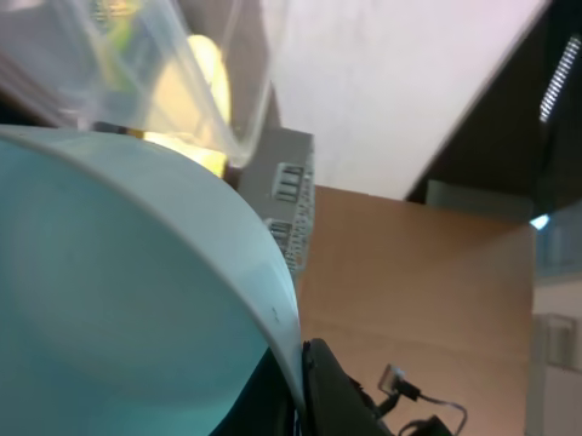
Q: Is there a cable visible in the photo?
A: Yes, there is.
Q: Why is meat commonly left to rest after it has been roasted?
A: Resting allows the juices to redistribute, so that less liquid is lost when the meat is carved.
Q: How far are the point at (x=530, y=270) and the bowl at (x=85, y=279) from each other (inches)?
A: Around 48.0 inches, point to point.
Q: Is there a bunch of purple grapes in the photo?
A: No, there are no purple grapes in view.
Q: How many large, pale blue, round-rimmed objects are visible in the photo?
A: There is one such object.
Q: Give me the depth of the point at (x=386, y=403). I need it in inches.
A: The point at (x=386, y=403) sits about 23.1 inches away.
